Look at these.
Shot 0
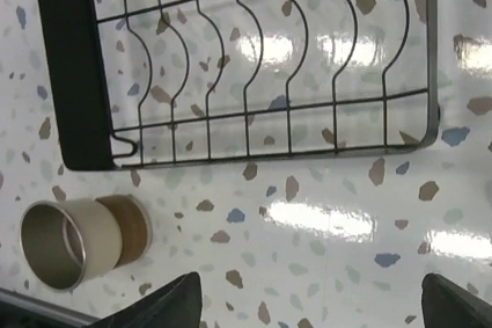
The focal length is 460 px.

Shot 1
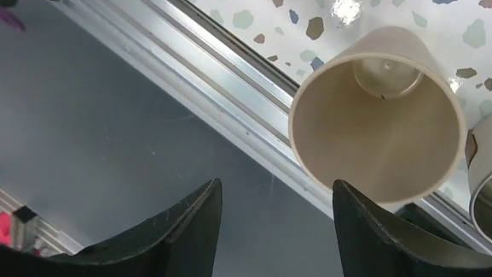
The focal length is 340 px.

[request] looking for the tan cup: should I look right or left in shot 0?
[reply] Left.
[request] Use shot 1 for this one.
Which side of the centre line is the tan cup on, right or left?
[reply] Right.
